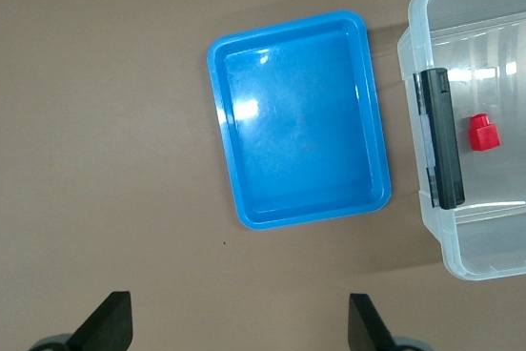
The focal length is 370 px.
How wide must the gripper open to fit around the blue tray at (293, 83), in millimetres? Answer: 264 mm
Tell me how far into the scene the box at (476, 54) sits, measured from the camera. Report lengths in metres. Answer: 0.606 m
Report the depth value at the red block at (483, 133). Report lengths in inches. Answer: 23.0 in
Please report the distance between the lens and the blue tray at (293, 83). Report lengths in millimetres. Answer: 636 mm
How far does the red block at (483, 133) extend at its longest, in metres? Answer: 0.058 m
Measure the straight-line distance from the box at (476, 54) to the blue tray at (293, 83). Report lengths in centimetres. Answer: 30.7 cm
